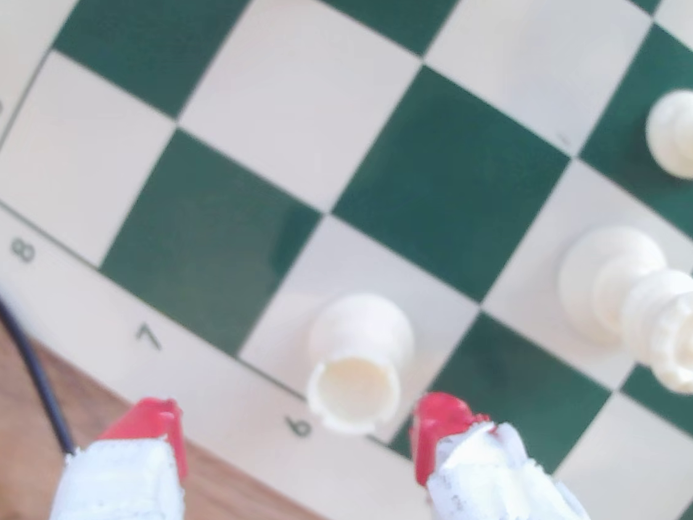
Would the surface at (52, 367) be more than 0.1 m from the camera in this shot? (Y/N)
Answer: Y
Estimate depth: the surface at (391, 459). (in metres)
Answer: 0.162 m
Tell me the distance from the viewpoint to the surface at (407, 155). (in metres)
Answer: 0.151 m
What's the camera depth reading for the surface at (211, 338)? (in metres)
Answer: 0.159 m
